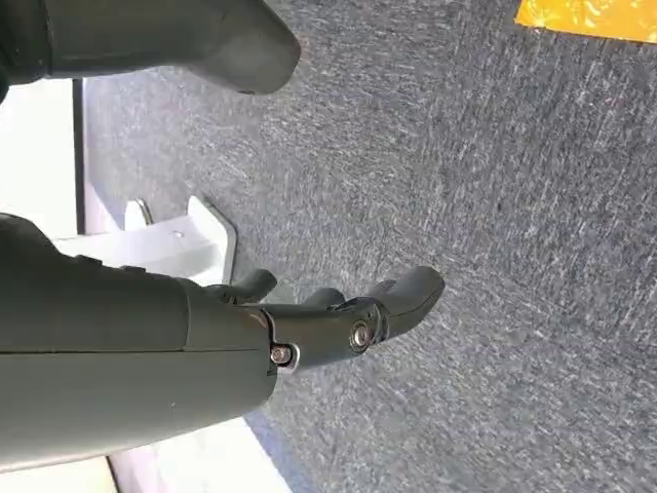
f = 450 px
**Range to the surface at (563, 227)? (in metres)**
0.559 m

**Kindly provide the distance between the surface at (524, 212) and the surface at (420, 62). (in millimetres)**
288 mm

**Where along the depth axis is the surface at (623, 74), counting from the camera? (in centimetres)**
49.0 cm

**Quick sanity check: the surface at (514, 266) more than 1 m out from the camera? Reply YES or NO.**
NO

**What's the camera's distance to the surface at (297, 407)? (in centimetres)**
113.0 cm

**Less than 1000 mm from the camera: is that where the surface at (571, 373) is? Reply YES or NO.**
YES

